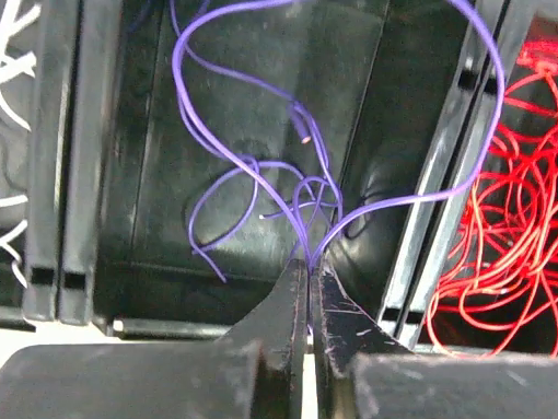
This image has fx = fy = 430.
Query: distance from camera to the spot at x=334, y=286? (Unit: mm)
Result: 115 mm
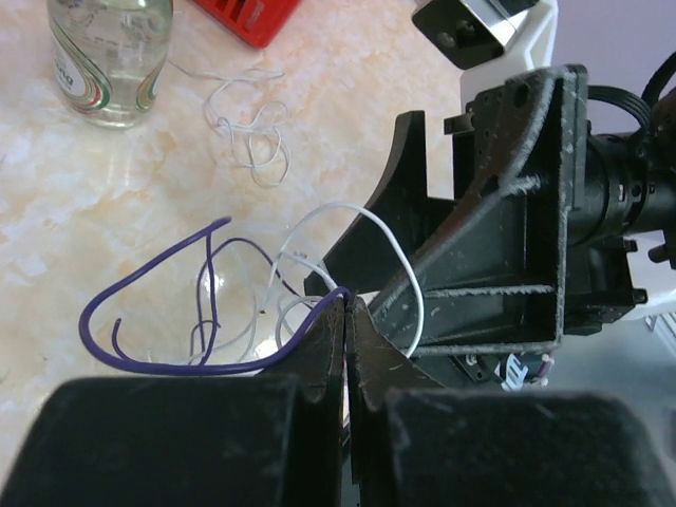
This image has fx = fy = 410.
Query: distance from camera to the spot at x=232, y=31? (Unit: mm)
Result: 388 mm
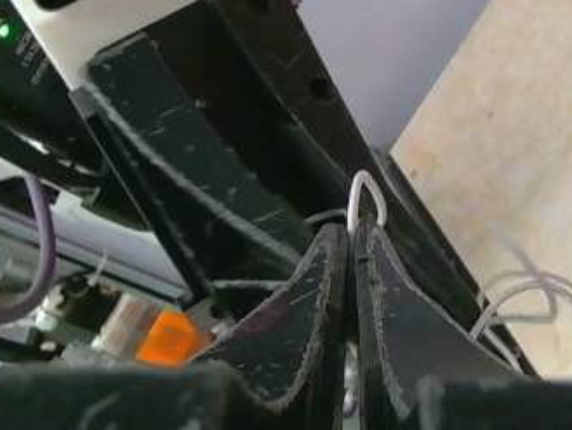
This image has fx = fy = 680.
Query: distance from camera to the spot at x=296, y=94? (Unit: mm)
Result: 196 mm
